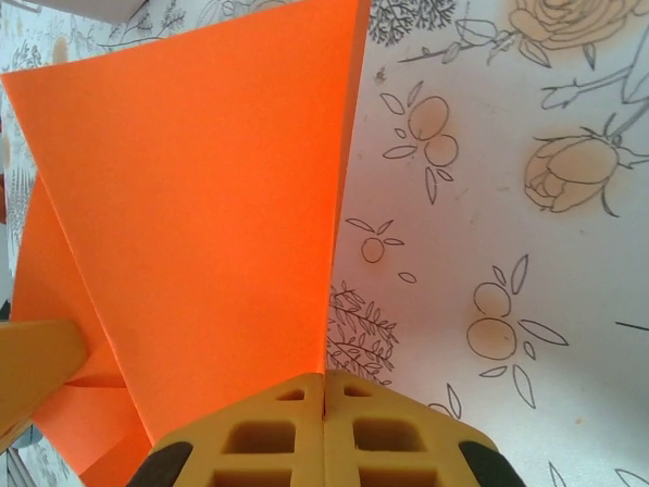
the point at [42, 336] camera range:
13.2 cm
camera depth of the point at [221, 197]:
9.4 cm
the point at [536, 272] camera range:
10.2 cm
